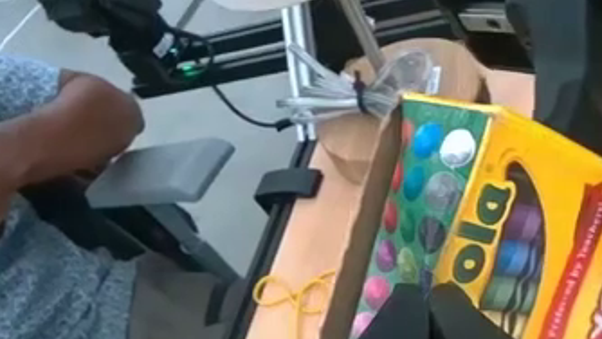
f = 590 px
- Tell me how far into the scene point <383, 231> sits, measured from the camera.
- 5.0 inches.
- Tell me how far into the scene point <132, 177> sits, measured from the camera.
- 30.5 inches.
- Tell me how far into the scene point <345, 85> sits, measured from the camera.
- 17.9 inches.
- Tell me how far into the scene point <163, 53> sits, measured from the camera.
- 27.2 inches.
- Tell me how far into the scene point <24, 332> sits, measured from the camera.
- 27.3 inches.
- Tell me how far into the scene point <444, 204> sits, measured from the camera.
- 4.6 inches.
